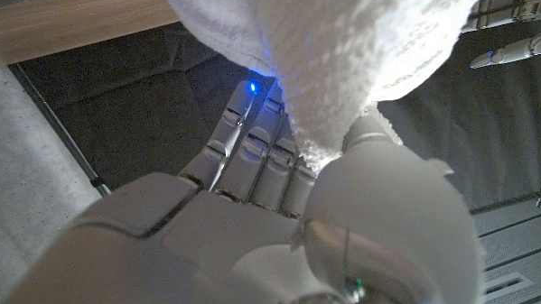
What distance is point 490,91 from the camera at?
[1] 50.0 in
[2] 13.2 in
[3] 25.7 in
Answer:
[3]
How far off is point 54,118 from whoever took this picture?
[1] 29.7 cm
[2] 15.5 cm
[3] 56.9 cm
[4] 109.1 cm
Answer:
[3]
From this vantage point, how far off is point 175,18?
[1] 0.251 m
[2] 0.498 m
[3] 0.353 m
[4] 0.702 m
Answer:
[2]
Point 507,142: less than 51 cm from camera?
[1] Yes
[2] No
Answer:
[2]
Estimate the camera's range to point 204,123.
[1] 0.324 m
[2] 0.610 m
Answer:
[2]
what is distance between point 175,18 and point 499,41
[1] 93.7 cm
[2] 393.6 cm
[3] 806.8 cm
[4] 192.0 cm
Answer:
[1]
